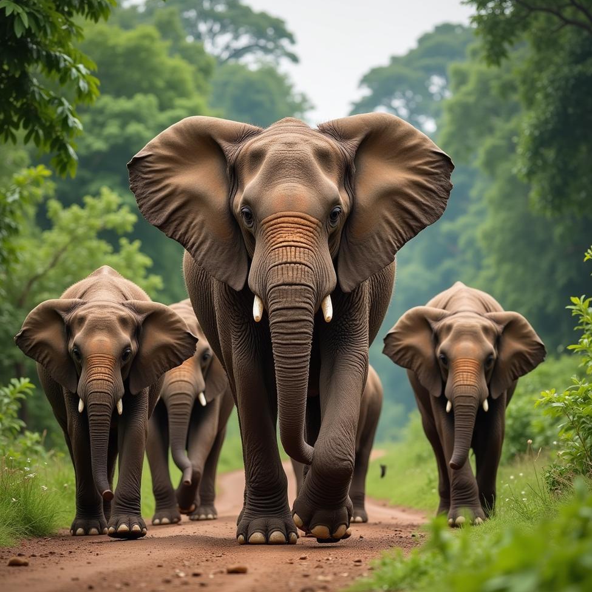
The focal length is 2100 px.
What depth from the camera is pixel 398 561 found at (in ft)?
38.0

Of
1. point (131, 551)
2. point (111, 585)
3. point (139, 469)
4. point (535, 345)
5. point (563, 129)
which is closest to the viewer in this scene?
point (111, 585)

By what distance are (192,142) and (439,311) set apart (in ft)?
26.0

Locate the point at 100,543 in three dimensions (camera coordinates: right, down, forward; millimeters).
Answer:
(-1707, 2158, 18377)

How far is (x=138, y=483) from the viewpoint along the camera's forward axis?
2020 cm

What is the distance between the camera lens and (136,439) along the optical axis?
20.7 meters

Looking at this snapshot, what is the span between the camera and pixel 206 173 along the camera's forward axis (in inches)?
720

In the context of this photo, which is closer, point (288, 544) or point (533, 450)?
point (288, 544)

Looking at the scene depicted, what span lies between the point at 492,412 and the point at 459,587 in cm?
1602

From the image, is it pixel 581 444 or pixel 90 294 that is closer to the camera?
pixel 581 444

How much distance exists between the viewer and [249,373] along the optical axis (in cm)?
1733

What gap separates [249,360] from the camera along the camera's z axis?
17360mm

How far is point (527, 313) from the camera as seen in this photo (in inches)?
2902

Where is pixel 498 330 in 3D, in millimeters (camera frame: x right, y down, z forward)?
(2383, 408, 24803)

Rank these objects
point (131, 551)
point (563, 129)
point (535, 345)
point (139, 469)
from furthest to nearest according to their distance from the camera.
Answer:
point (563, 129)
point (535, 345)
point (139, 469)
point (131, 551)

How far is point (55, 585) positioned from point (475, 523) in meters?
9.41

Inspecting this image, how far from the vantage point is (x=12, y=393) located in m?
26.9

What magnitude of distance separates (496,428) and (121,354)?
5.12 meters

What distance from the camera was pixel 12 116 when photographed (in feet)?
90.7

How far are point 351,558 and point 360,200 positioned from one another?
4338 mm

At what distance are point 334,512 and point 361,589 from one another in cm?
558

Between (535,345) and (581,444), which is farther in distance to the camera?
(535,345)

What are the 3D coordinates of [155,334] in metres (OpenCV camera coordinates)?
(-1.49, 0.41, 22.28)
